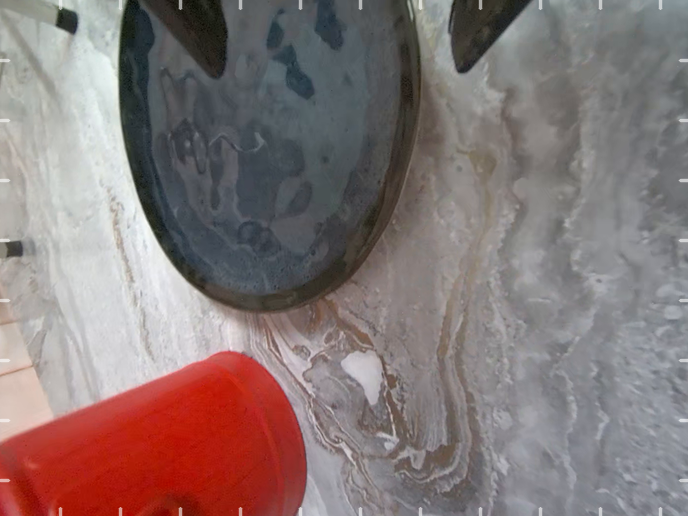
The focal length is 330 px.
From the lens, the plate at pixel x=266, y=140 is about 15.2 centimeters away.
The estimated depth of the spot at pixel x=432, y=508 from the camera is 13.3 centimeters.
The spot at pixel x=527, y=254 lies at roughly 10.9 centimeters from the camera.
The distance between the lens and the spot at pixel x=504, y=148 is 11.0 centimeters.
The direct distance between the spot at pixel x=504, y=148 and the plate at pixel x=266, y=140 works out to 10.1 centimeters.
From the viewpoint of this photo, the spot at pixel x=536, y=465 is 11.3 centimeters away.
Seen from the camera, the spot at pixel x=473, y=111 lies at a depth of 11.4 centimeters.
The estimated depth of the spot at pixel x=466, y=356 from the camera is 12.2 centimeters.
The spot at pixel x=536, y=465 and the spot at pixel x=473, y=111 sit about 11.4 centimeters from each other.
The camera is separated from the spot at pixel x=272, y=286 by 14.9 centimeters.
